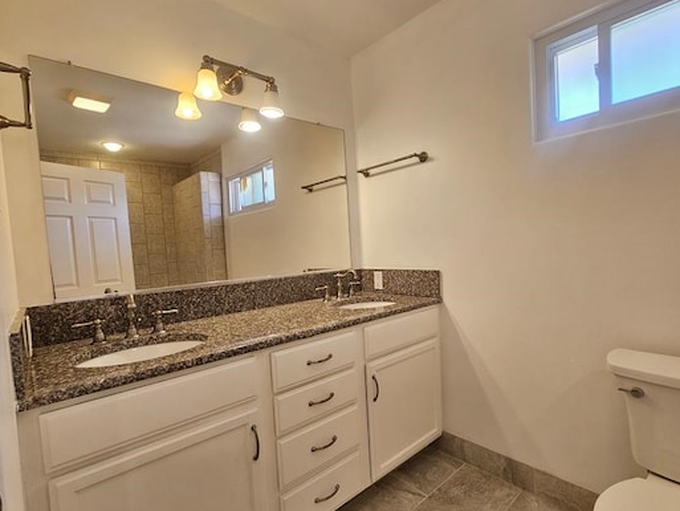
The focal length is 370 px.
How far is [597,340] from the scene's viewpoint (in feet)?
4.67

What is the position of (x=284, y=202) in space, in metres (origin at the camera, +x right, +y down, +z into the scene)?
(-0.31, -0.29, 2.11)

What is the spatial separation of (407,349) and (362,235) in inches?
34.5

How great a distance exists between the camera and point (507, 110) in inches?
65.2

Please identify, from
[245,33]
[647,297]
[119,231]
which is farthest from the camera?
[245,33]

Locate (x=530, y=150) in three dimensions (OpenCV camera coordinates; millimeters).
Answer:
(835, -453, 1586)

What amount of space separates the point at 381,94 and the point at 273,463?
6.49 ft

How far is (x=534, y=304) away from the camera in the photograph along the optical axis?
63.0 inches

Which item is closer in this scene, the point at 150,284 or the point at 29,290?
the point at 29,290

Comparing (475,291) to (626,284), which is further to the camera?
(475,291)

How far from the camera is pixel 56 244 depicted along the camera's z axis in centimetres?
142

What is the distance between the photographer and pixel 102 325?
148cm

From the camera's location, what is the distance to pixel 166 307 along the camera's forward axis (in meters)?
1.64

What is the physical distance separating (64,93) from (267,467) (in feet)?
5.14

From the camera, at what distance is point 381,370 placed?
1.64 metres

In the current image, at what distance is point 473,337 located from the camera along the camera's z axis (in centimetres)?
183

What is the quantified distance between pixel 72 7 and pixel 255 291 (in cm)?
133

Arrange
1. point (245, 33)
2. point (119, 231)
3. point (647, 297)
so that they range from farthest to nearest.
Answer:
point (245, 33), point (119, 231), point (647, 297)

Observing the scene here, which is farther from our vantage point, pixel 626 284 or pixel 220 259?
pixel 220 259

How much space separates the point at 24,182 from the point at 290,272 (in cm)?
117

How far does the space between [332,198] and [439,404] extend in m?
1.34

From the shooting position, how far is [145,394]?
3.38ft

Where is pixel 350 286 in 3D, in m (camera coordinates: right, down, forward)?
(0.07, 0.19, 2.28)
